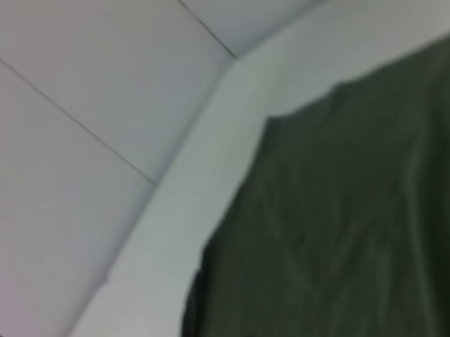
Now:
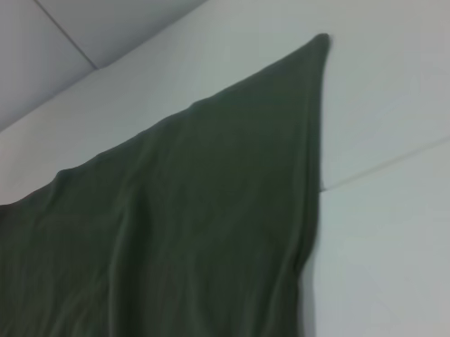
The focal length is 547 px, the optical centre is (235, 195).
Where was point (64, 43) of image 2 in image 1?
out of view
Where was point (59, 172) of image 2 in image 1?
[333, 83]
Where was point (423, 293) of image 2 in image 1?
out of view
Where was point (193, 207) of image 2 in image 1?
out of view
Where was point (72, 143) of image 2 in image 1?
[343, 53]
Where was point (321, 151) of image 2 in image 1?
out of view
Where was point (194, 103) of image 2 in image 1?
out of view
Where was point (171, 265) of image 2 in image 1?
out of view
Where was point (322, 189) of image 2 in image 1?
out of view
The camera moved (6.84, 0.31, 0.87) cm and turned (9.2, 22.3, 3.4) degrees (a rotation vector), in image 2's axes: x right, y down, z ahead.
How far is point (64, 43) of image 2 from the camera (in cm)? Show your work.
Match in image 1: out of view, so can't triangulate
Estimated depth ≈ 99.4 cm
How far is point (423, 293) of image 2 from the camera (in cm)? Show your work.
Match in image 1: out of view, so can't triangulate
Estimated depth ≈ 28.3 cm
